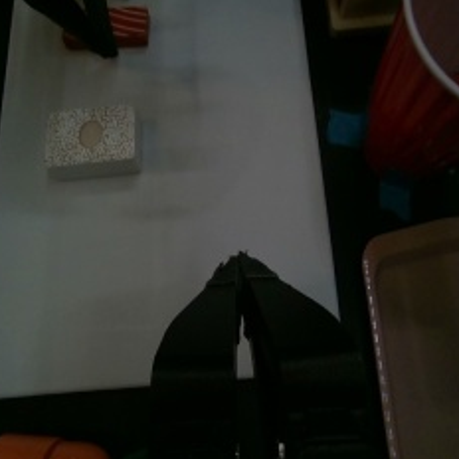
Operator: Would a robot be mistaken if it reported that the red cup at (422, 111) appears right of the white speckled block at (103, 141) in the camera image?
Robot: no
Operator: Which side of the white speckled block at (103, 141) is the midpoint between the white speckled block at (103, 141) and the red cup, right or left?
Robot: right
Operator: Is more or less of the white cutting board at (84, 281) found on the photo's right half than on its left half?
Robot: less
